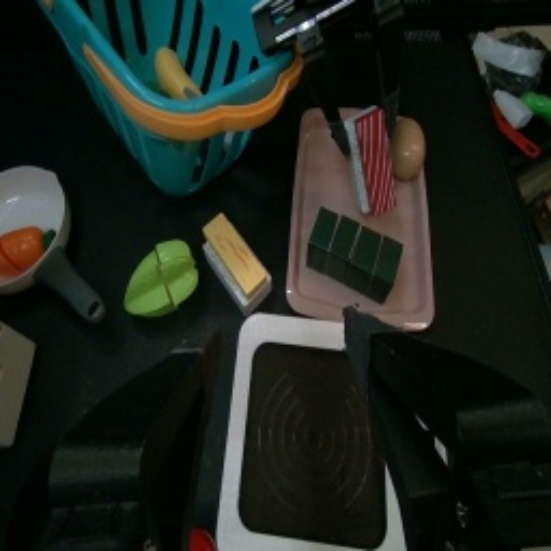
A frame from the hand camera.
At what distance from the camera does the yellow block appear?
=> Around 31.8 centimetres
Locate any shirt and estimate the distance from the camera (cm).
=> Not in this picture
